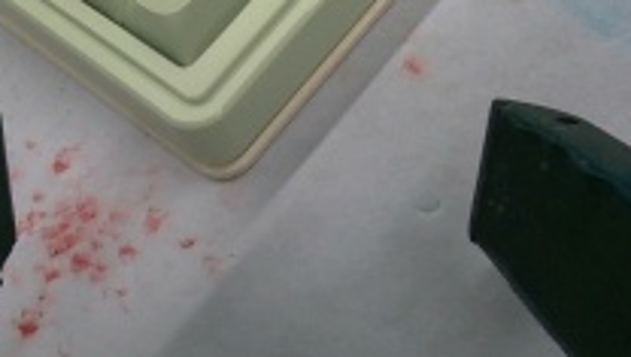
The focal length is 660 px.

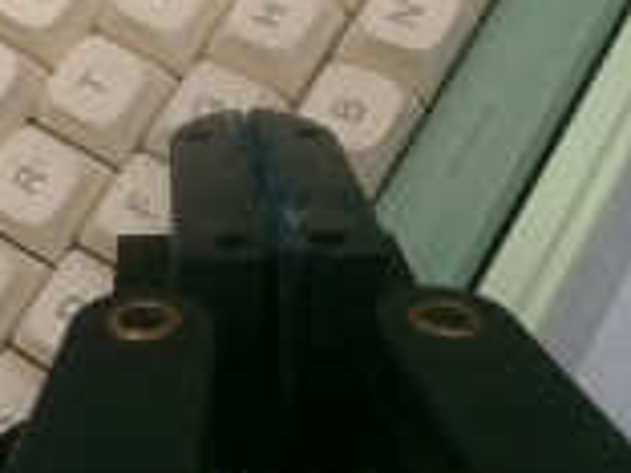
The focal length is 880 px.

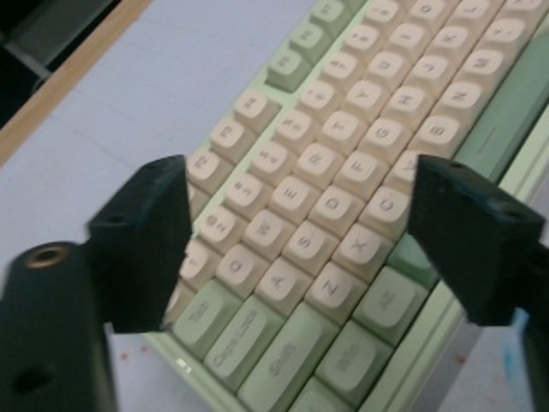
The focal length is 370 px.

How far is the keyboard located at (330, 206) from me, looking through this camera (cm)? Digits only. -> 14.9
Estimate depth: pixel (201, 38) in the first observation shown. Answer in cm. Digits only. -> 11.6
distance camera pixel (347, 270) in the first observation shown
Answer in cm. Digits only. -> 11.8
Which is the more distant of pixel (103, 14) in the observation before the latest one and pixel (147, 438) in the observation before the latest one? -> pixel (103, 14) in the observation before the latest one
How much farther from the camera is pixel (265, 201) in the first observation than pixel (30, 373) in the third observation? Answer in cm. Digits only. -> 7.6
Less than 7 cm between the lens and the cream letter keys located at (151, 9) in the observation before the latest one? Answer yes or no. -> no
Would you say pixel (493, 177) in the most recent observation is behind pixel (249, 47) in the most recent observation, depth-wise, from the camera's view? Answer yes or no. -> no
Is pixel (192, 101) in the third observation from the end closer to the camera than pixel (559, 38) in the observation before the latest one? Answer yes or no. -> yes
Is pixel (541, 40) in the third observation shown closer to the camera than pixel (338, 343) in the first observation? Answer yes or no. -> no
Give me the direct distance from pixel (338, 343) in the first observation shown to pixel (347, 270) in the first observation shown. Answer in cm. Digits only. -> 1.3
